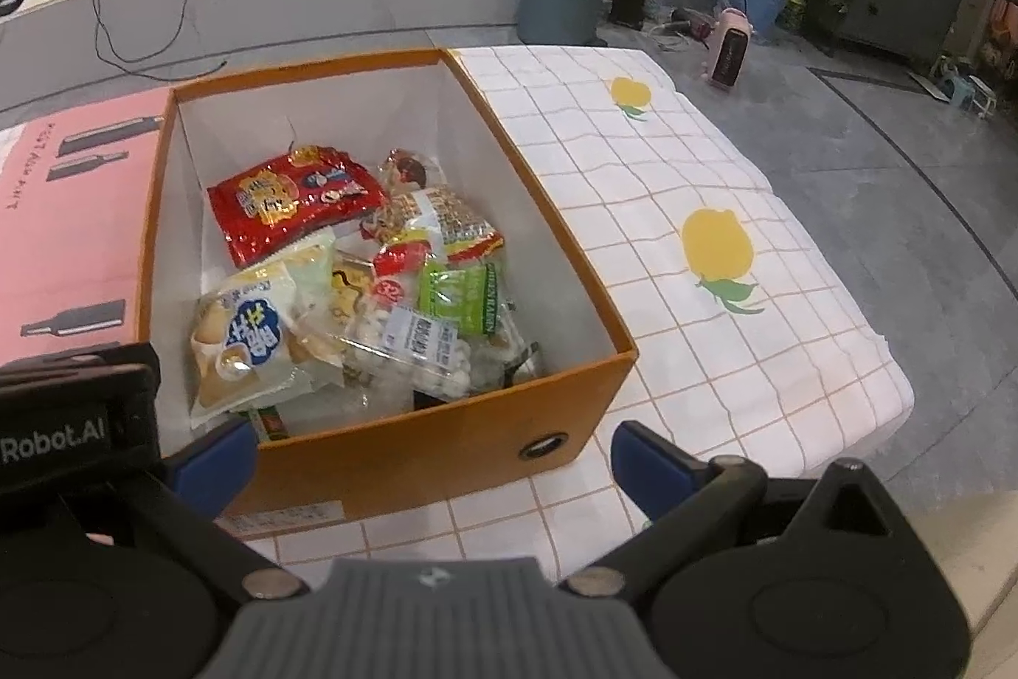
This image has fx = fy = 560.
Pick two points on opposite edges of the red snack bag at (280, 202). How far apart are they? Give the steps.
Actual size ~ 11.9 cm
Edge pixels: (219, 228), (365, 167)
Size in pixels = sqrt((365 - 219)**2 + (228 - 167)**2) = 158 px
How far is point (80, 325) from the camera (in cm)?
34.8
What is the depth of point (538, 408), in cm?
22.7
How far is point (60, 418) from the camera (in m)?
0.08
